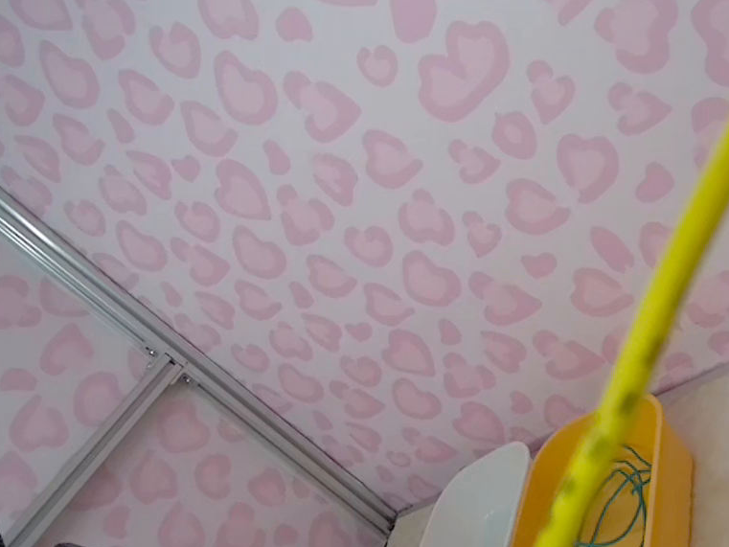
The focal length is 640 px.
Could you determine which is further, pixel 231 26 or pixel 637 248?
pixel 231 26

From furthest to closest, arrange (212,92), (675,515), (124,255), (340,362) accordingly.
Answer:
(124,255) > (340,362) > (212,92) > (675,515)

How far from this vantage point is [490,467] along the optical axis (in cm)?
71.6

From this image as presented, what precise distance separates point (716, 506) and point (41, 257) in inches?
34.15

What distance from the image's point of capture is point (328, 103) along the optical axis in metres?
0.661

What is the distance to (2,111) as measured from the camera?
2.856ft

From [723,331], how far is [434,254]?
310 millimetres

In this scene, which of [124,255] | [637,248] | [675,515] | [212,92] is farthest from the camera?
[124,255]

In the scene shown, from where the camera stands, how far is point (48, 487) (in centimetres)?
81.7

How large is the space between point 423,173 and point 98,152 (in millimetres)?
414

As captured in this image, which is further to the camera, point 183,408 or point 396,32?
point 183,408

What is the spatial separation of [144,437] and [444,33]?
0.649 metres

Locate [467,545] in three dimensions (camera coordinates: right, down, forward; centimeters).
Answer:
(12.3, 29.8, 72.8)

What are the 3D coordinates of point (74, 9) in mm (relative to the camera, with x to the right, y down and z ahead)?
(-284, -250, 738)

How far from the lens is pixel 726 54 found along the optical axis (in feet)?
1.507

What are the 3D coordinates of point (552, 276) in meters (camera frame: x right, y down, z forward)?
(0.198, 0.004, 0.646)

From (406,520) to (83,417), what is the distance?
451mm

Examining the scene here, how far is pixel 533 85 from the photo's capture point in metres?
0.549

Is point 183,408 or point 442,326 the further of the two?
point 183,408

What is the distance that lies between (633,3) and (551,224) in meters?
0.207

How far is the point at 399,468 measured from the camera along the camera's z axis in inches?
37.72

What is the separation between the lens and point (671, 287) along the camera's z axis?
0.059 m

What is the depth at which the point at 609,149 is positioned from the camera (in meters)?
0.545
